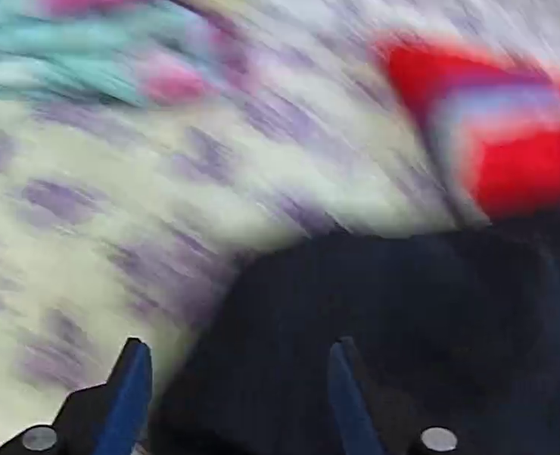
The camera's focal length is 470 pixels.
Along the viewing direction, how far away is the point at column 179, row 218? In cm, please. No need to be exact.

That's 27 centimeters.

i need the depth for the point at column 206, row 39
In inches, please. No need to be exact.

It's 12 inches away.

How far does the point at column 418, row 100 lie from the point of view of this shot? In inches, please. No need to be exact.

Maybe 14 inches.

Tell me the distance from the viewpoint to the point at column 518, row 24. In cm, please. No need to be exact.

53 centimeters.

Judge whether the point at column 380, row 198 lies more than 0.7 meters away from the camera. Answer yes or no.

No

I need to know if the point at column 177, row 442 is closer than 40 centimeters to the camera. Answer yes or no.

Yes

